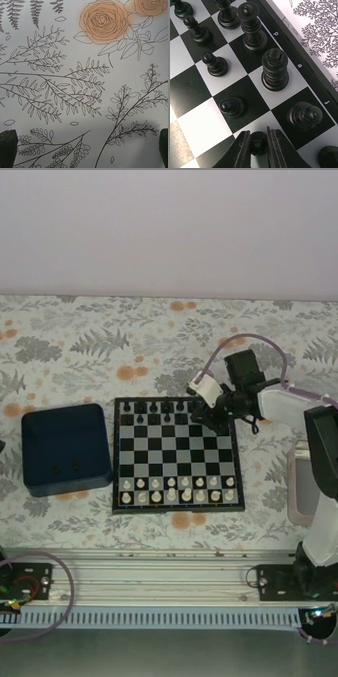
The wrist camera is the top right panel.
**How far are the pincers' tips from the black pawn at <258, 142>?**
Around 4 mm.

